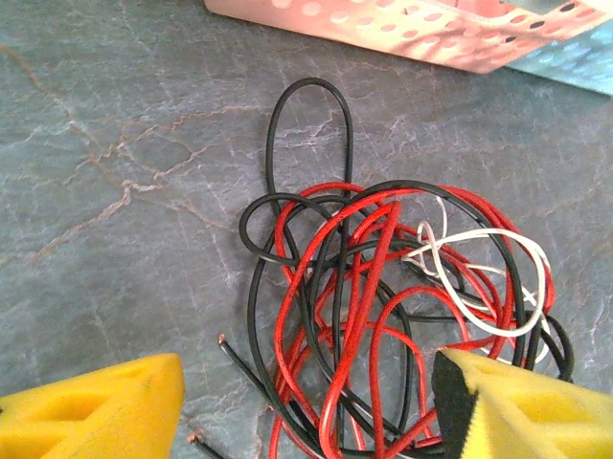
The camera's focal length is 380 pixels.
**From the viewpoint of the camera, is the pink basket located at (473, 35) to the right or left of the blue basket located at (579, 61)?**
left

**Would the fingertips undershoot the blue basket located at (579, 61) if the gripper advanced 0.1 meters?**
yep

